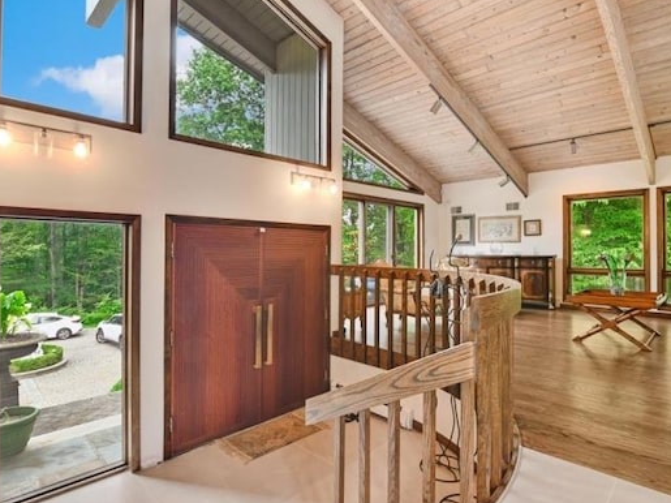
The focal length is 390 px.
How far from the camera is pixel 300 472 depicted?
10.4 feet

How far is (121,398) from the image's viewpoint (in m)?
3.21

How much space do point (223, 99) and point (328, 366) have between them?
10.4ft

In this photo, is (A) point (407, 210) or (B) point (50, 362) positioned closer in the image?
(B) point (50, 362)

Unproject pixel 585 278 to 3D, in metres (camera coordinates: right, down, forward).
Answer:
(4.50, 0.48, 6.93)

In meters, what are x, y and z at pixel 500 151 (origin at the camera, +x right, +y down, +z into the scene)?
(2.85, -1.71, 6.62)

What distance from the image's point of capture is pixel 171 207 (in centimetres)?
337

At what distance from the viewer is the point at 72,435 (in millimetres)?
3118

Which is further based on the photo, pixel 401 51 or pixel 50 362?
pixel 401 51

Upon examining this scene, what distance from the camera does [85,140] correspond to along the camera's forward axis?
287cm

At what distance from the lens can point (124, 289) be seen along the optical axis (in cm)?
319

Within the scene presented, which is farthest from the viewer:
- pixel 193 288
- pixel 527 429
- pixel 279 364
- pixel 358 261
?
pixel 358 261

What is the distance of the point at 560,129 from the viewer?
600cm

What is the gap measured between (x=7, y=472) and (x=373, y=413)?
310 centimetres

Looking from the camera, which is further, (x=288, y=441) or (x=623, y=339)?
(x=623, y=339)

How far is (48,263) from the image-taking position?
2.93 meters

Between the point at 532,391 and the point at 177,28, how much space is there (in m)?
4.35

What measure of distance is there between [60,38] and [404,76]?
4200 mm

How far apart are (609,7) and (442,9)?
1651mm

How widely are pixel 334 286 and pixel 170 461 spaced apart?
2.38 meters

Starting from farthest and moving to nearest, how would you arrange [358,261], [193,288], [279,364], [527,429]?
[358,261]
[279,364]
[193,288]
[527,429]

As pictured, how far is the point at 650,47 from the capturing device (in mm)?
4288

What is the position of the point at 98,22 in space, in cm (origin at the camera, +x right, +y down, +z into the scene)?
(-185, -179, 307)
